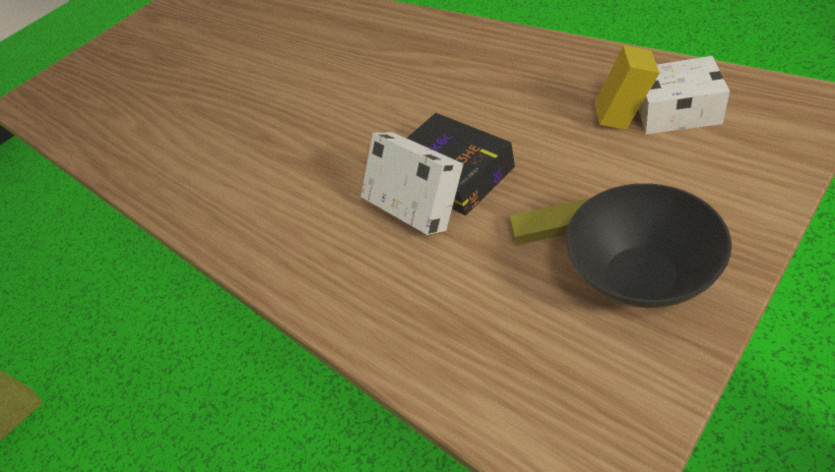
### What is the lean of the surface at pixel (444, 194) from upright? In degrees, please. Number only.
0

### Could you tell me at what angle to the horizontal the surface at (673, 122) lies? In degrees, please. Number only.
90

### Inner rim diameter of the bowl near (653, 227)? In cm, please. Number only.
12.6

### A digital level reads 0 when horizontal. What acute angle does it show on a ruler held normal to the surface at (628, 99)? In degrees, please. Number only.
0

